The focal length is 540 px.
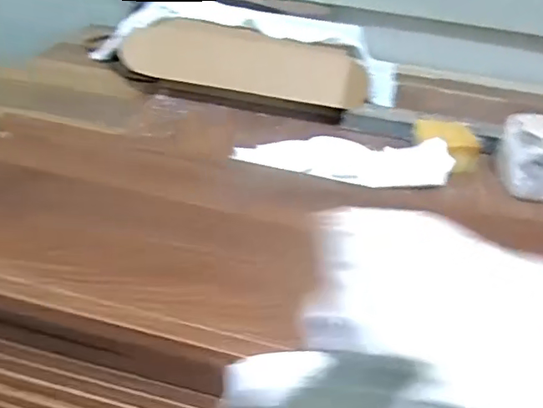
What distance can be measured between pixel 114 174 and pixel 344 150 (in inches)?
18.40

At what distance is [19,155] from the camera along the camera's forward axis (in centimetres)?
46.2

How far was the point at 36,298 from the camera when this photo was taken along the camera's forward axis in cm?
32.1

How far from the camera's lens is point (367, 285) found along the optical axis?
219mm

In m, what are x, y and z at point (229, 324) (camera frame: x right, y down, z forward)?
(-0.025, 0.072, 0.319)

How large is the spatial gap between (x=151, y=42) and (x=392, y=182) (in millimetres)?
527

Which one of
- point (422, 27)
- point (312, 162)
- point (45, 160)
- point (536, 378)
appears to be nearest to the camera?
point (536, 378)

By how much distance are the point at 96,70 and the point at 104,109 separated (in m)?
0.15

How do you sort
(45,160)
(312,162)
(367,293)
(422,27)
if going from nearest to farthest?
1. (367,293)
2. (45,160)
3. (312,162)
4. (422,27)

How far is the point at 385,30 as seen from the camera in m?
1.61

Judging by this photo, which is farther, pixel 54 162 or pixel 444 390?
pixel 54 162

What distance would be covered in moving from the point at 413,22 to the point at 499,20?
0.81m

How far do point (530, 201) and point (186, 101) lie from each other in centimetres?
61.8

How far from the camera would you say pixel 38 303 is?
31.7cm

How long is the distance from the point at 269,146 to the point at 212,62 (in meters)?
0.28

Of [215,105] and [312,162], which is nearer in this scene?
[312,162]

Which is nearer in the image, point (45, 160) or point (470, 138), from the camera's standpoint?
point (45, 160)

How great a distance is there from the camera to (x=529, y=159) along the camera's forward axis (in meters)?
0.82

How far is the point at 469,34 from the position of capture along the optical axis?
1552 millimetres

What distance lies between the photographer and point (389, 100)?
3.656 ft

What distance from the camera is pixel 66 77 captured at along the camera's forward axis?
105.1 cm

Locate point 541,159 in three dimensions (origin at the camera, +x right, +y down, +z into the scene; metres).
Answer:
(0.405, -0.067, 0.806)

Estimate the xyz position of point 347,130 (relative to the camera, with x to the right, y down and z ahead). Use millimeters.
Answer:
(139, -135, 979)
